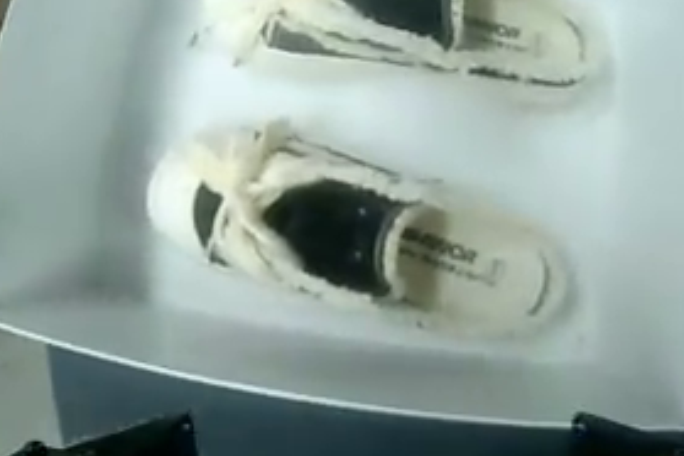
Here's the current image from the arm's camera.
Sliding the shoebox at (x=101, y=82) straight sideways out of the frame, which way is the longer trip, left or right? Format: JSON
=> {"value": "right"}
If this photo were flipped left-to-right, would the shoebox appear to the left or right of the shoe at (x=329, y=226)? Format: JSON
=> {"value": "right"}
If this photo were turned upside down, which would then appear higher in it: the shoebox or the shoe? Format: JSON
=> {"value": "the shoe"}
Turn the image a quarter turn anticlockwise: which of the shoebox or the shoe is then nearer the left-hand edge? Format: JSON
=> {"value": "the shoebox"}
